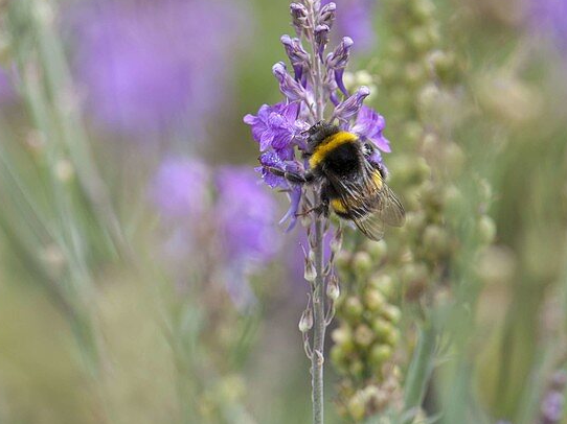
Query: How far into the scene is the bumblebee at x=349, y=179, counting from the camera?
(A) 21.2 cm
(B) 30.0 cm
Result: (B)
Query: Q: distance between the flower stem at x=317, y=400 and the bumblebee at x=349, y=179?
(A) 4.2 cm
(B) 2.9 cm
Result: (A)
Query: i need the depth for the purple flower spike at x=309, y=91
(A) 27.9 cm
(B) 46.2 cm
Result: (A)
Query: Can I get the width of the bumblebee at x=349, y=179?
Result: 1.0 cm
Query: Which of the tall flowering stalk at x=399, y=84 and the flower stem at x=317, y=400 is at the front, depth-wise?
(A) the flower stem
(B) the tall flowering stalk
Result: (A)
